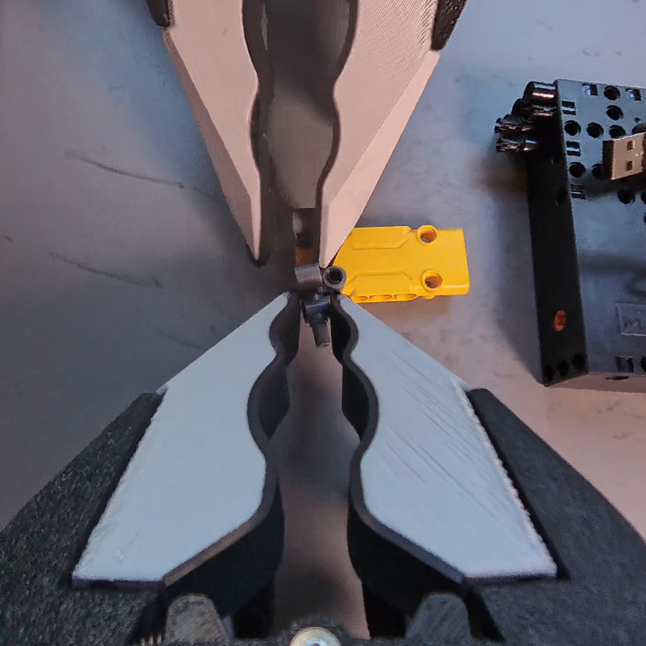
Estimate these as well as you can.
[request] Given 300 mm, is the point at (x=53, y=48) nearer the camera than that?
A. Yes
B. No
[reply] A. Yes
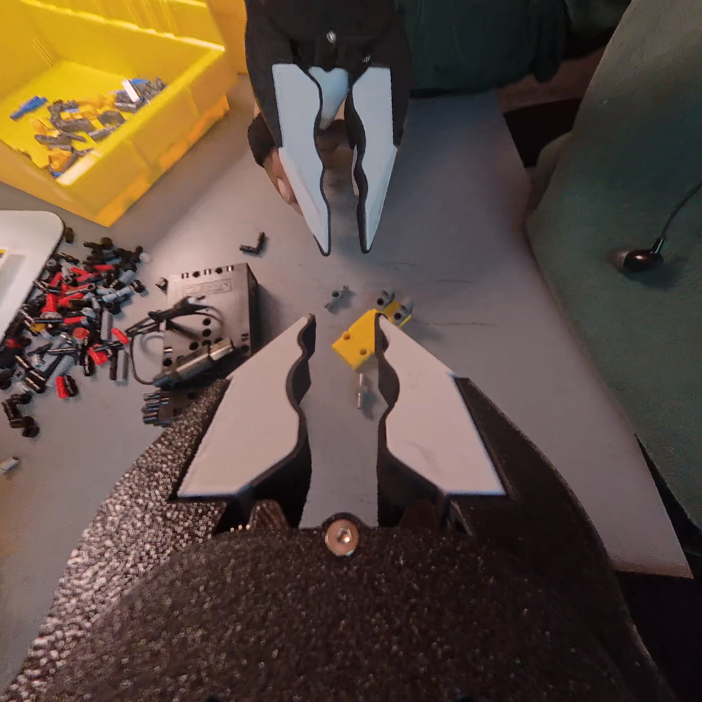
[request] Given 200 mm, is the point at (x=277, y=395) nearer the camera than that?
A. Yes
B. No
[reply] A. Yes
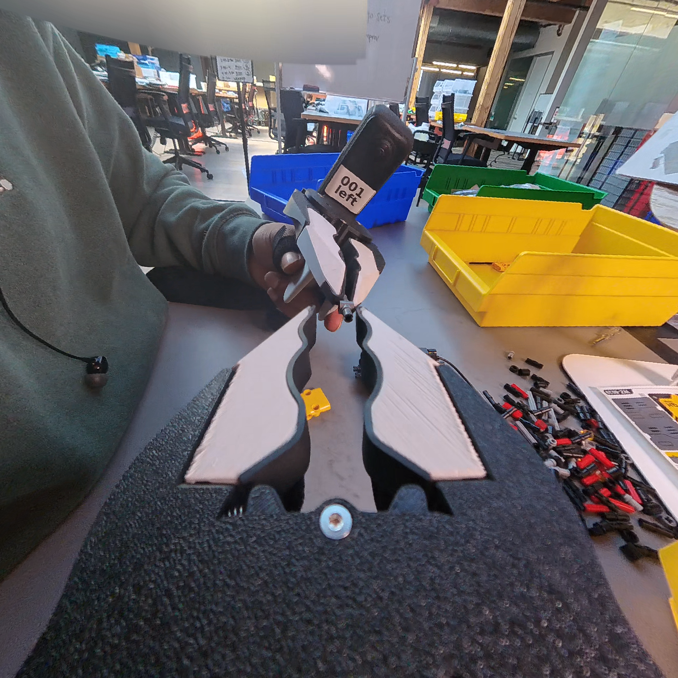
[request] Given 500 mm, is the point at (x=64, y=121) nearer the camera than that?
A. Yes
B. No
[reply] A. Yes
